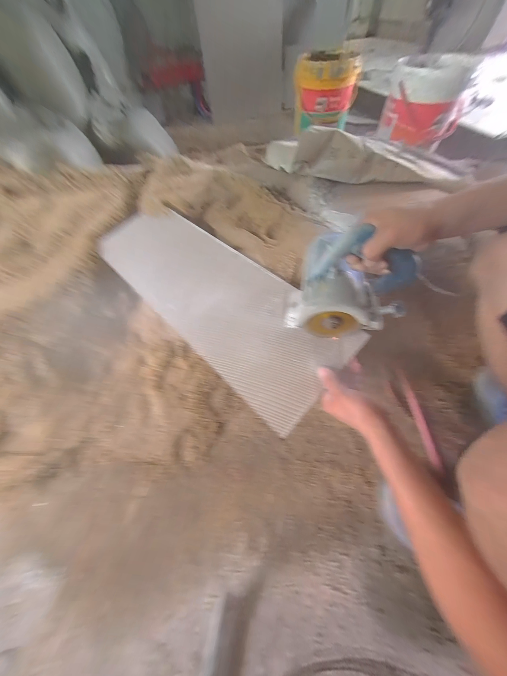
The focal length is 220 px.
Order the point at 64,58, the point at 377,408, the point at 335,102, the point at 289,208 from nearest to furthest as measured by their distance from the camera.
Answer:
the point at 377,408 < the point at 289,208 < the point at 64,58 < the point at 335,102

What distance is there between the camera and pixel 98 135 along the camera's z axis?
0.903 meters

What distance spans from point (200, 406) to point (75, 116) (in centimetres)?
119.9

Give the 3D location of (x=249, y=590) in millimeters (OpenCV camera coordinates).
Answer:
(-7, 440, 385)

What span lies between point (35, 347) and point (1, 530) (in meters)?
0.378

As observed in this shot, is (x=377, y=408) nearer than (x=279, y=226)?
Yes

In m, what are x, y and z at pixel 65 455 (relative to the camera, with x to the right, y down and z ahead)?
(-0.424, 0.266, 0.497)

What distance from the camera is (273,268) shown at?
0.537 metres

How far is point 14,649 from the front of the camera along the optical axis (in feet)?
1.208

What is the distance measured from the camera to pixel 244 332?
469 millimetres

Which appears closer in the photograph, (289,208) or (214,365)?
(214,365)

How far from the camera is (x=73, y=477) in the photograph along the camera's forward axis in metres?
0.476

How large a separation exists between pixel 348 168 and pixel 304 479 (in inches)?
33.48

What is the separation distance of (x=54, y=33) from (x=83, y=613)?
5.487 feet

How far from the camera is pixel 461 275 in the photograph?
1.821 feet

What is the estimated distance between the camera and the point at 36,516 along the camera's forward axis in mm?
455

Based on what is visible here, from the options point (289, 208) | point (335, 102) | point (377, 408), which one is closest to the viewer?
point (377, 408)

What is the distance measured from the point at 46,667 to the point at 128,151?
58.91 inches

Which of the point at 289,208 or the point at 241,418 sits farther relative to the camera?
the point at 289,208

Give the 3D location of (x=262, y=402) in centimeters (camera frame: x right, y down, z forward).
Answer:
(1.6, 11.5, 39.5)

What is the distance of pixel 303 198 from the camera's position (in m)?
0.662

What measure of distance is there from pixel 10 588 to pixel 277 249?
879 mm

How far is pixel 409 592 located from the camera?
0.375 metres
